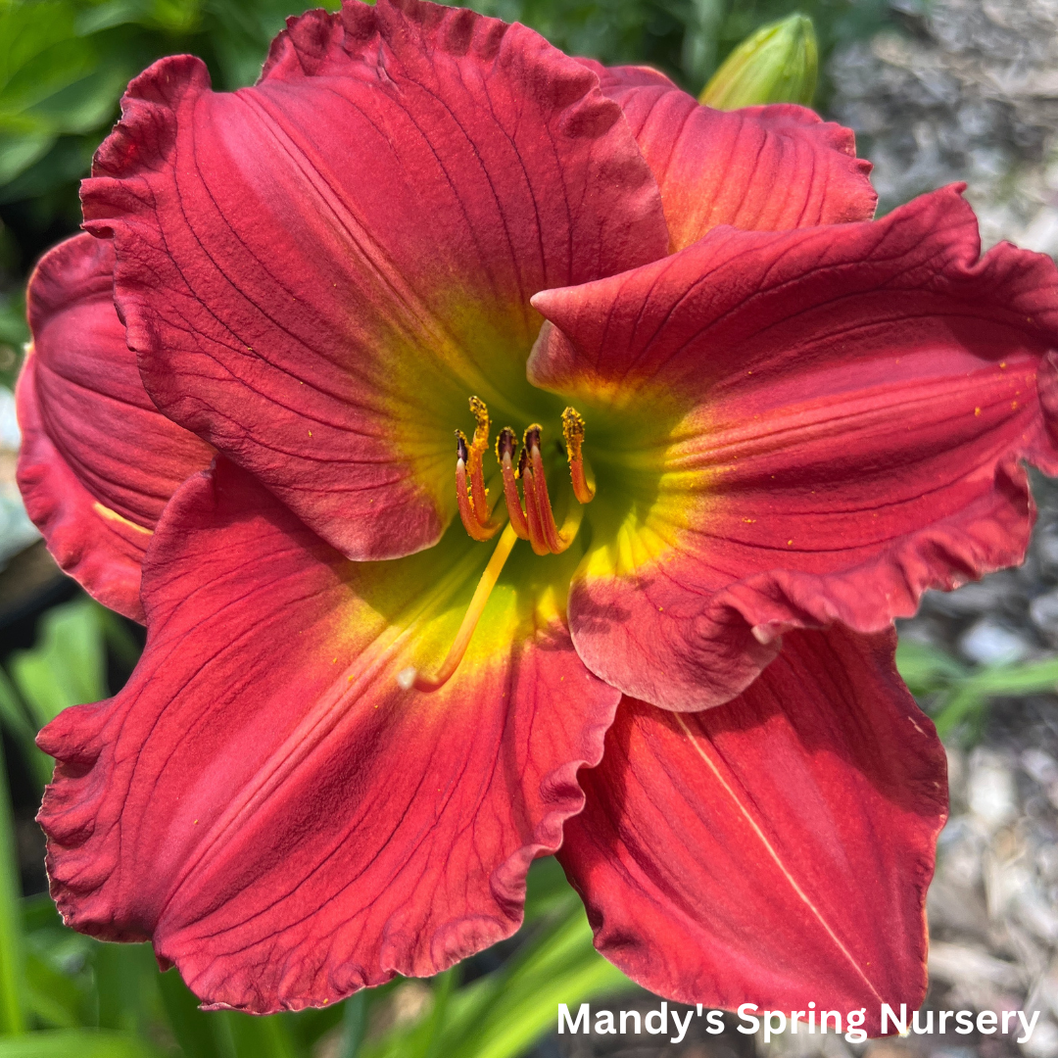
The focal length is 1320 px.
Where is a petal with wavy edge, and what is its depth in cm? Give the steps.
Pixel: (318, 756)
Edge pixels: (48, 862), (577, 659)
Apparent span = √((577 − 48)² + (862 − 659)²) = 567 px
Actual span ≈ 7.2 cm
Distance from the camera = focal length × actual span / apparent span = 1320 × 7.2 / 567 = 16.8 cm
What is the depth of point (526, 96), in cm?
16.3
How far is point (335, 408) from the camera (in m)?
0.177
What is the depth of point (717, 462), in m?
0.173
